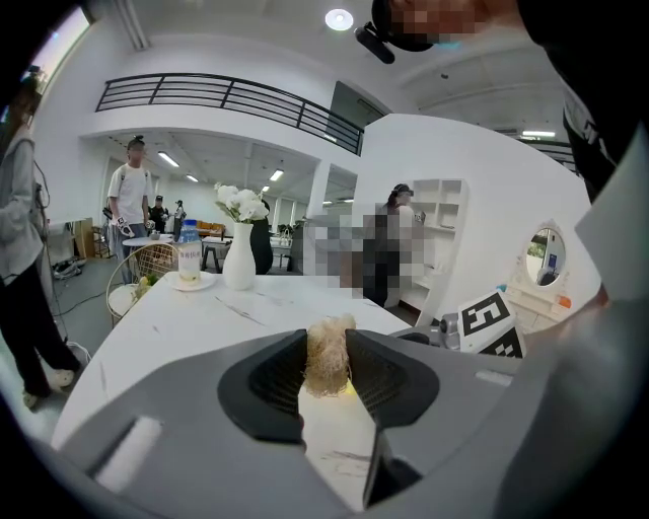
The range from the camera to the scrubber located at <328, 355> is 0.10 meters.
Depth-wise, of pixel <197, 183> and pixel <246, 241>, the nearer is pixel <246, 241>.
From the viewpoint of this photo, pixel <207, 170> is 3.92 meters away.
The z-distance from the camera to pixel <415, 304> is 2.02 meters.
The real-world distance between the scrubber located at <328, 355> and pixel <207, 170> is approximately 6.11 meters.
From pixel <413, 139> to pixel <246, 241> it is 3.10 meters.
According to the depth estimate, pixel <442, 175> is 1.69 meters from the camera.
